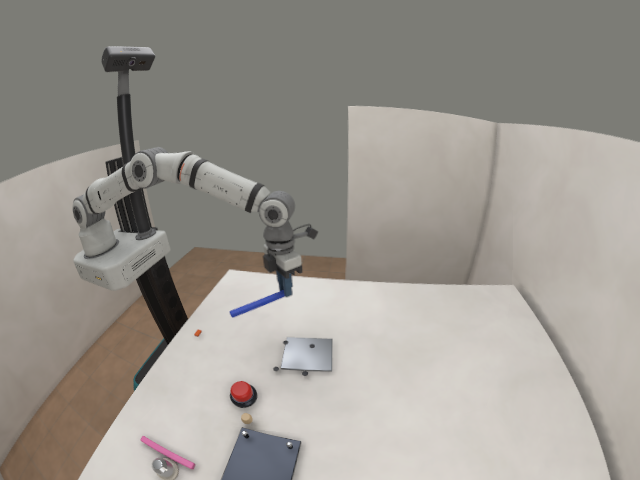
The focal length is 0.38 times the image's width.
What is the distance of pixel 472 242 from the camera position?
53.12 inches

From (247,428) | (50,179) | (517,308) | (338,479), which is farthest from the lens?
(50,179)

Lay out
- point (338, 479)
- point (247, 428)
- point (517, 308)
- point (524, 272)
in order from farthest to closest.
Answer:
point (524, 272) → point (517, 308) → point (247, 428) → point (338, 479)

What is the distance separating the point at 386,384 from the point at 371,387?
0.041m

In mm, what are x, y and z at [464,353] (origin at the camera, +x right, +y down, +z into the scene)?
(436, 343, 600)

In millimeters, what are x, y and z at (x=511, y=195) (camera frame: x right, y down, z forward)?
(964, -224, 964)

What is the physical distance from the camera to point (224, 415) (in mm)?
459

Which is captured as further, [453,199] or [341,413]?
[453,199]

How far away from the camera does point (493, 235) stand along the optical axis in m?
1.157

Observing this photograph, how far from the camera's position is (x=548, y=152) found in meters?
0.641

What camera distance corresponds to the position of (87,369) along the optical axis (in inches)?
42.40

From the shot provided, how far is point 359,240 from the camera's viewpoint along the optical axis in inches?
58.08

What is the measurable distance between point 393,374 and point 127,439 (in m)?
0.729

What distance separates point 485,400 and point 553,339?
45.9 centimetres

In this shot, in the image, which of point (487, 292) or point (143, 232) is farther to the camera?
point (487, 292)

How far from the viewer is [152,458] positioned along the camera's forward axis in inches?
12.07

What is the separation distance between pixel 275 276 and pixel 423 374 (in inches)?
27.28

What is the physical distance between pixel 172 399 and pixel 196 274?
2.092 m

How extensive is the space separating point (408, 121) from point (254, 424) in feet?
4.590

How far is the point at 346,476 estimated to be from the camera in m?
0.333

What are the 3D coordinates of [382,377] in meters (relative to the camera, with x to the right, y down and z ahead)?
(0.166, 0.364, 0.568)

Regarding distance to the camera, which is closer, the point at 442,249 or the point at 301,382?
the point at 301,382

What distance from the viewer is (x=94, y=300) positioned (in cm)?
139.3
